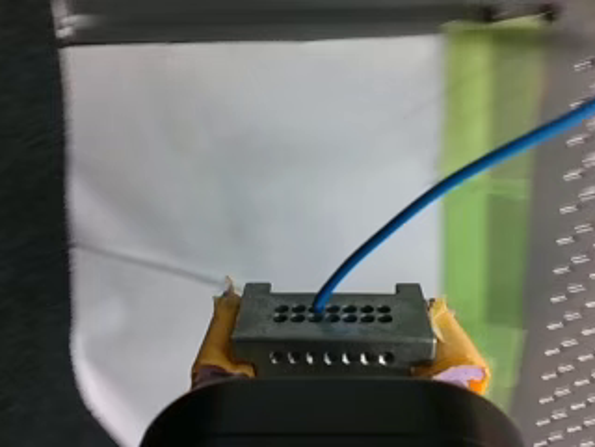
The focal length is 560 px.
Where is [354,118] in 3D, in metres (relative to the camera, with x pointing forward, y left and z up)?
(0.351, -0.036, 0.066)

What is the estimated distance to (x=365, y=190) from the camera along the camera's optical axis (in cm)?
36.7

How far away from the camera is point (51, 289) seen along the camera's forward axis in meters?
0.515

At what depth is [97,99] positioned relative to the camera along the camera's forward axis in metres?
0.431

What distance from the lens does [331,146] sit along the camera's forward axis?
365 mm

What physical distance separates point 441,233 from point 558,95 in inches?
4.17

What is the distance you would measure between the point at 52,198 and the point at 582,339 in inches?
16.36

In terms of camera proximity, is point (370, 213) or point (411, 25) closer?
point (411, 25)

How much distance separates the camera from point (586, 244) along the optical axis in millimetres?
322

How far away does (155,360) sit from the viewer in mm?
534

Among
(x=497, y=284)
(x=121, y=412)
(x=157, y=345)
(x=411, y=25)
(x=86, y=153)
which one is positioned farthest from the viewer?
(x=121, y=412)

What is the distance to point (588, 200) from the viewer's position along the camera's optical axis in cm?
31.2

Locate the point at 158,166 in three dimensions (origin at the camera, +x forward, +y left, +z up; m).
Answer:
(0.434, 0.105, 0.043)

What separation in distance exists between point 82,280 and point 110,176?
12.1 centimetres

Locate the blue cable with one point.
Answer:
(486, 159)

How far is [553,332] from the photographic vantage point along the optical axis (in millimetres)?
351

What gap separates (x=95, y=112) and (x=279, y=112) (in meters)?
0.157

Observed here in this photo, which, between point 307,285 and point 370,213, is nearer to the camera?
point 370,213
